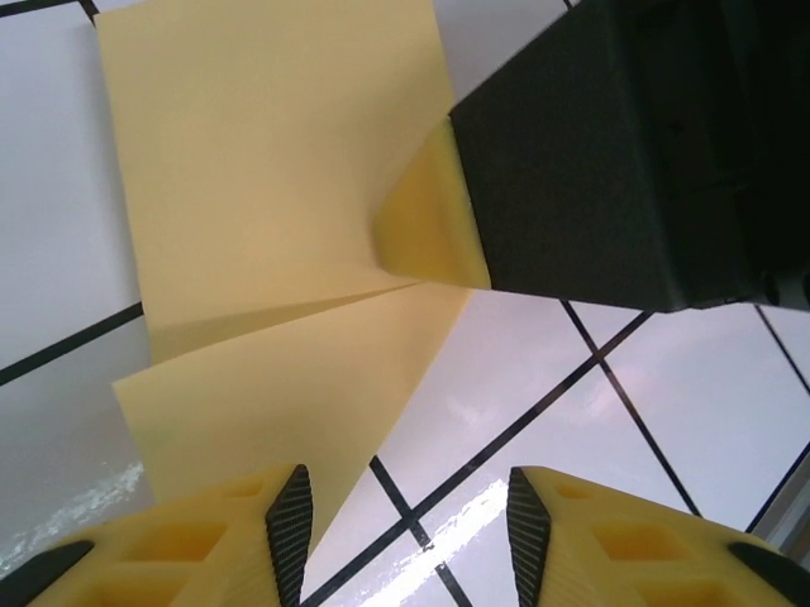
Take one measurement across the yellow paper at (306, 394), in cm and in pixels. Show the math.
Actual size: about 5.7 cm
Endpoints: (286, 324), (340, 506)
Size in the image = sqrt((340 - 286)^2 + (506 - 324)^2) = 190 px
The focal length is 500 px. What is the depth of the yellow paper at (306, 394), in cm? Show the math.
Distance from the camera = focal length * actual size / size in the image = 500 * 5.7 / 190 = 15.0 cm
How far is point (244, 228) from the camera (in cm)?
16.2
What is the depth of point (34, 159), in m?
0.145
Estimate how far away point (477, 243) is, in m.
0.100
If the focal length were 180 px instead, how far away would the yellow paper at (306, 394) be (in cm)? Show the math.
Distance from the camera = focal length * actual size / size in the image = 180 * 5.7 / 190 = 5.4 cm
